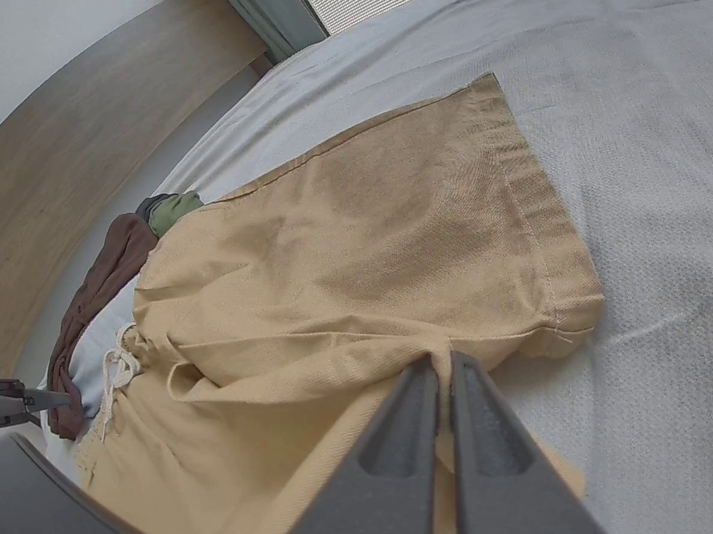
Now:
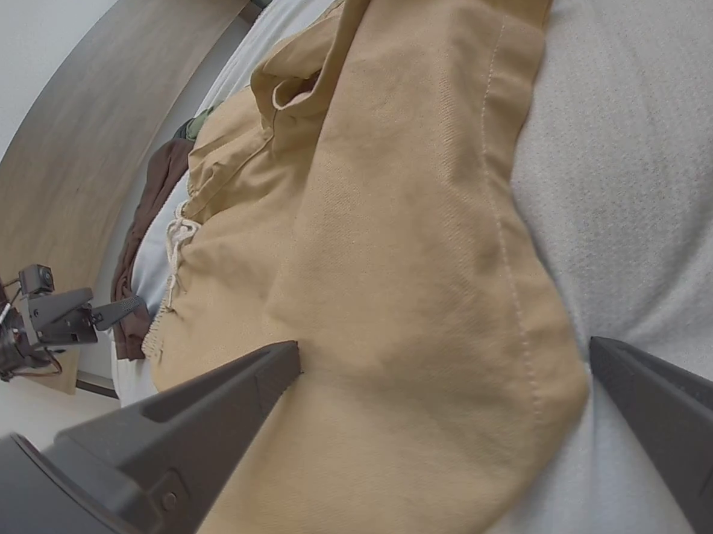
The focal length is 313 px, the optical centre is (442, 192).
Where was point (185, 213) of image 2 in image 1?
[126, 342]
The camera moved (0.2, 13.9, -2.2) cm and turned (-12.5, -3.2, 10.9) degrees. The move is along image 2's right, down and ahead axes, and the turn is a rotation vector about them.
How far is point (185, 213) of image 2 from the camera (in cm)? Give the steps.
Same point in image 1: (126, 342)
Lens distortion: too large to triangulate
Depth ≈ 29.2 cm
